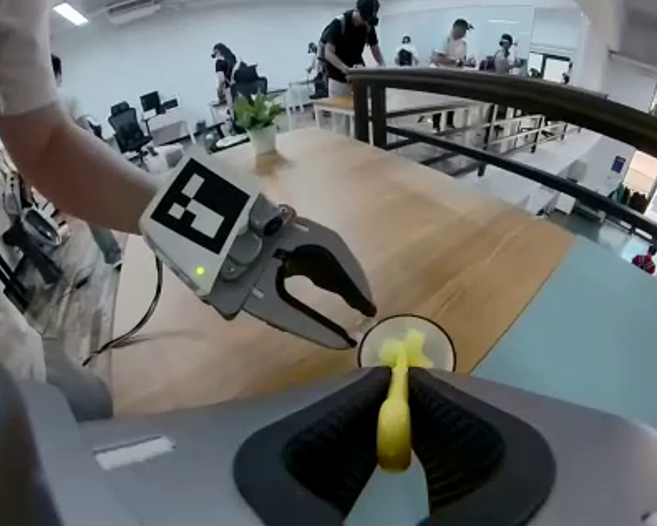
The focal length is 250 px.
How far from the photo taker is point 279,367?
306 millimetres

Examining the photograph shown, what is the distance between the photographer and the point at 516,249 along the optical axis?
0.362m

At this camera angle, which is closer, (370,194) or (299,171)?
(370,194)

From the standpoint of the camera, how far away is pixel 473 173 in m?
1.948

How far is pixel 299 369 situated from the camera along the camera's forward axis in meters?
0.300

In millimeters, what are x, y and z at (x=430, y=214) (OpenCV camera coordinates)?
(206, -99, 478)

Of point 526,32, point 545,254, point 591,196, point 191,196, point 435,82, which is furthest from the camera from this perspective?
point 526,32

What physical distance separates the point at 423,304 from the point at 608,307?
0.304 metres

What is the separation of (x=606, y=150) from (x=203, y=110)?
9.716 meters

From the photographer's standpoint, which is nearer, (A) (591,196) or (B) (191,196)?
(B) (191,196)

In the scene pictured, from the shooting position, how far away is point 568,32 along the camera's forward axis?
2.045 m

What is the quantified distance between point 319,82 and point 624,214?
5519mm

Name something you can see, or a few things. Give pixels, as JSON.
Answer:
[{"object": "brush", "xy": [397, 413]}, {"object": "cup", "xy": [405, 344]}]

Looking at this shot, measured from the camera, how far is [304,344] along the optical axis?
0.324 m

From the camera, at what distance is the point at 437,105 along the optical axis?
1275 millimetres

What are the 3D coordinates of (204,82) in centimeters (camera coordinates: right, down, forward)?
(-291.0, -377.4, 470.5)

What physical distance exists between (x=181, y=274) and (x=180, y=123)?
254.63 inches

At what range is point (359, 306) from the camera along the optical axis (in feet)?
0.783
